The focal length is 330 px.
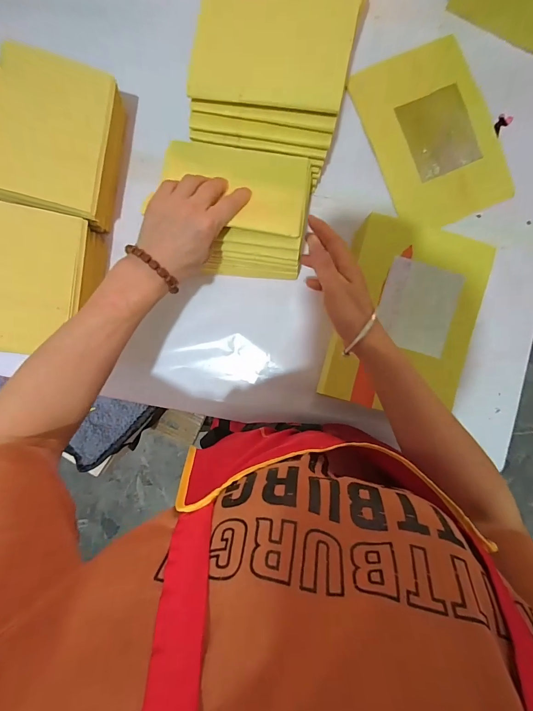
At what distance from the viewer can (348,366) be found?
0.40 meters

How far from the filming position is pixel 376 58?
45.3 cm

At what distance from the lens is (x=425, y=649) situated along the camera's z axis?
14.7 centimetres

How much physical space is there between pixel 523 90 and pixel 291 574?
2.027ft

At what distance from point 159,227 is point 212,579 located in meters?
0.28

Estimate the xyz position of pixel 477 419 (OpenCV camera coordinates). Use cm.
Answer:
(30.2, 9.1, 47.8)

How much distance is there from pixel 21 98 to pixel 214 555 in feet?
1.66

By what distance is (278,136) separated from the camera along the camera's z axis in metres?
0.38

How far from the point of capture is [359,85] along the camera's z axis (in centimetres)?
44.9

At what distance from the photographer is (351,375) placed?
40.2 centimetres

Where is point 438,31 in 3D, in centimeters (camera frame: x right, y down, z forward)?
(23.0, -43.4, 44.8)

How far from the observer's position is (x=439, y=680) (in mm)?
139

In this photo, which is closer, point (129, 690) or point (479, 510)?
point (129, 690)

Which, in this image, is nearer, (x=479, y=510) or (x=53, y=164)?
(x=479, y=510)

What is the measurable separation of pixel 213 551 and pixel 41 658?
0.08 meters

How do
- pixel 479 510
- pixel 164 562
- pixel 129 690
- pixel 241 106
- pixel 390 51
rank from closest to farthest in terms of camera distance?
pixel 129 690
pixel 164 562
pixel 479 510
pixel 241 106
pixel 390 51

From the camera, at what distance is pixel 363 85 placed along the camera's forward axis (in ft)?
1.47

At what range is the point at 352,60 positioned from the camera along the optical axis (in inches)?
17.86

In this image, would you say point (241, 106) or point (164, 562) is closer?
point (164, 562)

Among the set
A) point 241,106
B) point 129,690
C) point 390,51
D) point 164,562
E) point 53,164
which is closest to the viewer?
point 129,690

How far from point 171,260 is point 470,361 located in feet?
1.41

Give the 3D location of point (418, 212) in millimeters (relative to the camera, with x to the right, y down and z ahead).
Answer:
(203, -191, 446)

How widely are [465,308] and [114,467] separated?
1.40m
